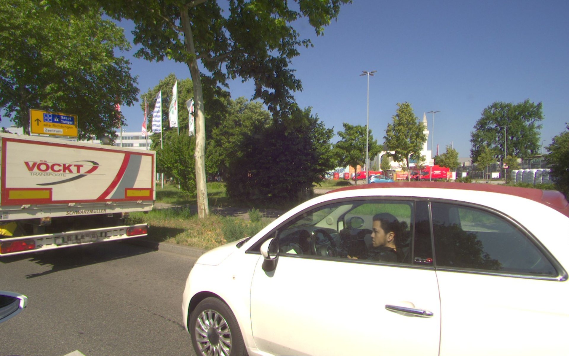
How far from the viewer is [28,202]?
4.44 meters

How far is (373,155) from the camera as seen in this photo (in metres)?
35.2

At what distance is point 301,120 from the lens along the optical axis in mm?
10866

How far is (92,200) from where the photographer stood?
17.1ft

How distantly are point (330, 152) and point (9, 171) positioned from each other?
1391cm

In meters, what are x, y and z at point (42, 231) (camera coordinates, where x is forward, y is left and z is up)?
(8.98, 7.47, -1.43)

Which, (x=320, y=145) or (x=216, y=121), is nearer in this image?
(x=216, y=121)

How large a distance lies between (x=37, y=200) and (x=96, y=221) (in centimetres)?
219

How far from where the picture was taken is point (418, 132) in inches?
791

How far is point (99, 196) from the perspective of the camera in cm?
567

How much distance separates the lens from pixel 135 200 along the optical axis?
5.89 metres

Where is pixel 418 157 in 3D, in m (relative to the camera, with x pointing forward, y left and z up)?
(19.94, -9.16, 1.72)

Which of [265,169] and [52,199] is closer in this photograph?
[52,199]

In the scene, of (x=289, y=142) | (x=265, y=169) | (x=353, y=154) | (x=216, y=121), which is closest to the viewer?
(x=216, y=121)

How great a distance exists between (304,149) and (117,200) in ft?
38.1

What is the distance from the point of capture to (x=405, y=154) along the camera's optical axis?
1954 centimetres

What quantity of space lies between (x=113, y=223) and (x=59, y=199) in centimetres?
154

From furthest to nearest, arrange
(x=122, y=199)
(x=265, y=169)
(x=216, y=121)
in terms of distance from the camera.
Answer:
1. (x=265, y=169)
2. (x=216, y=121)
3. (x=122, y=199)

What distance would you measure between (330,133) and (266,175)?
457 centimetres

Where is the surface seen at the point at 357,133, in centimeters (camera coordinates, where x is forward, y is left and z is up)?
(3610, -905, 592)

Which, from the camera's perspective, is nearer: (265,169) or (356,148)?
(265,169)

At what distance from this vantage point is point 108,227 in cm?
645

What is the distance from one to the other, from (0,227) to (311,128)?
13.3 metres
